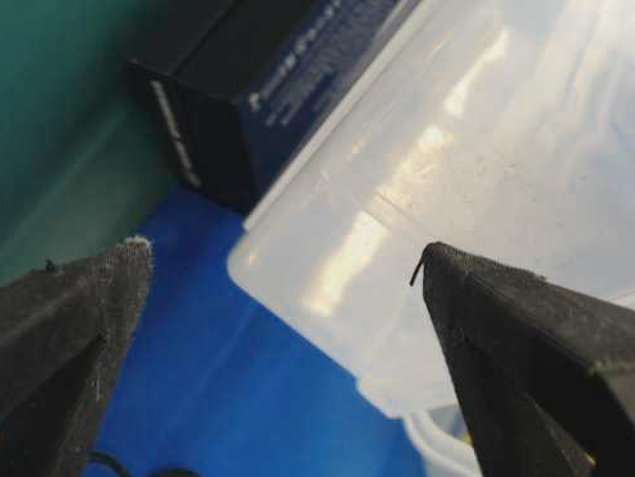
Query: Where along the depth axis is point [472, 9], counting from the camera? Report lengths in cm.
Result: 43.0 centimeters
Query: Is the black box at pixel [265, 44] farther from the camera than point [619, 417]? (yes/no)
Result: Yes
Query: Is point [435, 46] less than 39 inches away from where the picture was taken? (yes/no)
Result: Yes
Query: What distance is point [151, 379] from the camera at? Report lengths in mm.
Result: 353 millimeters
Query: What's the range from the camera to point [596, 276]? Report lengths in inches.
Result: 14.1 inches
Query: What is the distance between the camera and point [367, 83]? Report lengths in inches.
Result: 15.6 inches
